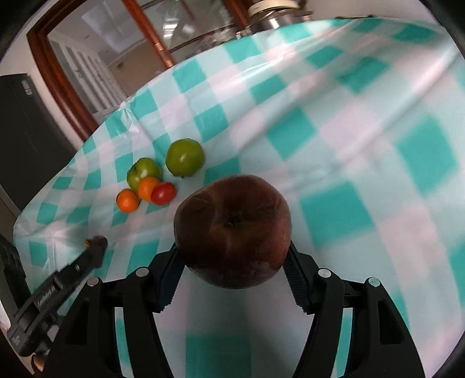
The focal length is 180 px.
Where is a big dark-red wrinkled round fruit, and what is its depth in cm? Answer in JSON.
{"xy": [232, 232], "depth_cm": 8.3}
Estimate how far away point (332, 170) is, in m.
0.159
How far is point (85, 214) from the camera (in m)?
0.276
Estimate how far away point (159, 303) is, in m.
0.062
